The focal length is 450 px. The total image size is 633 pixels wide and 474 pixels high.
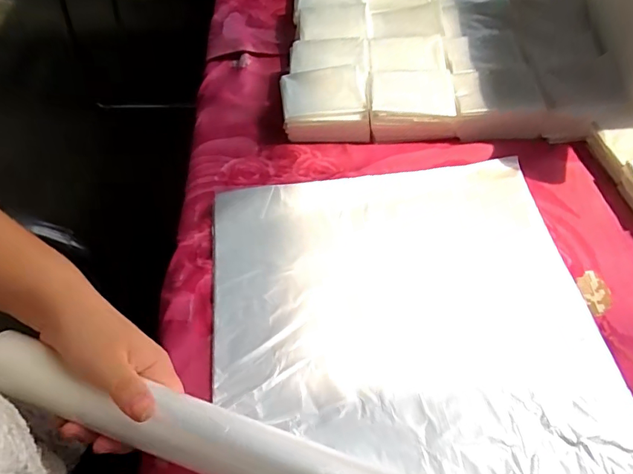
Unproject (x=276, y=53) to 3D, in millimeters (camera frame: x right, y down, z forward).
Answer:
(-50, -230, 571)

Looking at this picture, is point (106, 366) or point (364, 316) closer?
point (106, 366)

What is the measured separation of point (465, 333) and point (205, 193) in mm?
280

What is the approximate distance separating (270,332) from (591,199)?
0.329 meters

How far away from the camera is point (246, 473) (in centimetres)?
27.7

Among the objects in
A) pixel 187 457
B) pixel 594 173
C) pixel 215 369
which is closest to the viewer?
pixel 187 457

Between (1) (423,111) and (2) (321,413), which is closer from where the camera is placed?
(2) (321,413)

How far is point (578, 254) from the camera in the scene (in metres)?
0.403

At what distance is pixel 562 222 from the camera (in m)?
0.424

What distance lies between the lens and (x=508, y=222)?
1.372 ft

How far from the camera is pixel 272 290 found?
391 millimetres

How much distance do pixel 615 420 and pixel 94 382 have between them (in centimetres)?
35.6

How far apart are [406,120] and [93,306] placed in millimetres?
331

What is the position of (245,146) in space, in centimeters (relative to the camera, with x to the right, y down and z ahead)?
(-7.7, -9.8, 49.0)

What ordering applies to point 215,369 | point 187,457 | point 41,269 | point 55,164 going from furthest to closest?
point 55,164 → point 215,369 → point 41,269 → point 187,457

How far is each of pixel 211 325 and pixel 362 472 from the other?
0.550ft

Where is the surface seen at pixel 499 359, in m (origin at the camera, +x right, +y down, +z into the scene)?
(0.141, 0.094, 0.349)

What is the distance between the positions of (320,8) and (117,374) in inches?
17.58

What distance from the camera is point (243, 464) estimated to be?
0.277 m

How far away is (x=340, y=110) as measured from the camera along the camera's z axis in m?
0.465

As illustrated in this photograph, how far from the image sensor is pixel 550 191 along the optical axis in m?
0.443

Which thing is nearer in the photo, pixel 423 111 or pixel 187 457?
pixel 187 457

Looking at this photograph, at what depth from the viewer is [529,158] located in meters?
0.463
